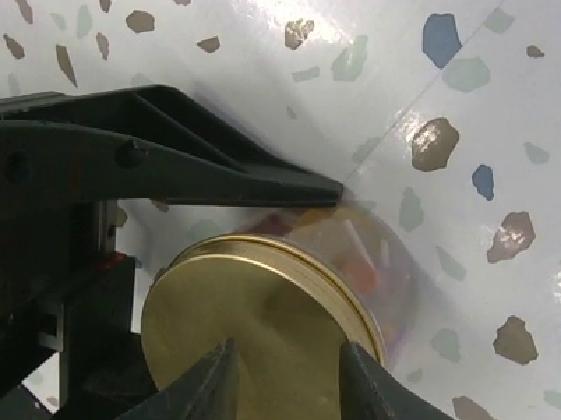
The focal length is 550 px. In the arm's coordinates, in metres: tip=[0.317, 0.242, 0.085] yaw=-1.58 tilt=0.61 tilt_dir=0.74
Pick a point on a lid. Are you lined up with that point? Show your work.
Lid: at (253, 360)
Spot straight below the gripper: (303, 332)
Error right in the picture ≈ -0.017 m
Error up in the picture ≈ -0.013 m
Picture right, in the arm's axes = (cos(yaw), sin(yaw)) = (cos(-1.58), sin(-1.58)) = (-0.009, -1.000)
Picture up, in the arm's axes = (-sin(yaw), cos(yaw)) = (1.000, -0.009)
Move = error right × picture right + error up × picture up = -0.017 × (-0.009, -1.000) + (-0.013) × (1.000, -0.009) = (-0.013, 0.017) m
New position = tip + move = (0.317, 0.242) + (-0.013, 0.017) = (0.304, 0.259) m
Length of the move = √((-0.013)² + 0.017²) = 0.021 m
Lined up (within 0.02 m)? 0.021 ≥ 0.02, so no
